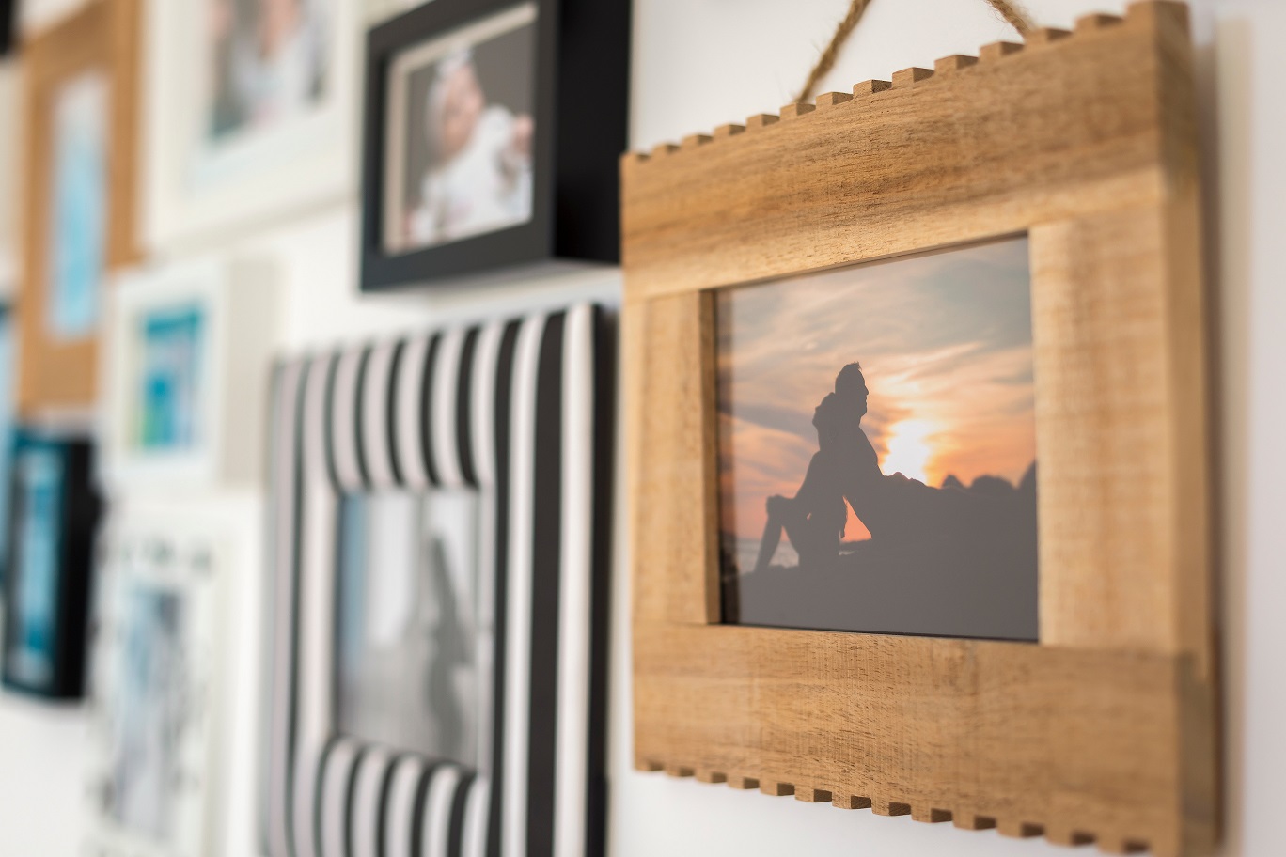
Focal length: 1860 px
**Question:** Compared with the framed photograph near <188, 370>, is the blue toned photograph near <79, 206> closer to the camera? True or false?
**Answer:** False.

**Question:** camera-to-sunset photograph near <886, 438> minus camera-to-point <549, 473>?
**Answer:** -10.4 cm.

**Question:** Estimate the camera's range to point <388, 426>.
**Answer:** 72.0 cm.

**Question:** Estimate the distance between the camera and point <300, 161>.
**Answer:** 80.9 cm.

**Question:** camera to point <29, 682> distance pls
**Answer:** 101.0 cm.

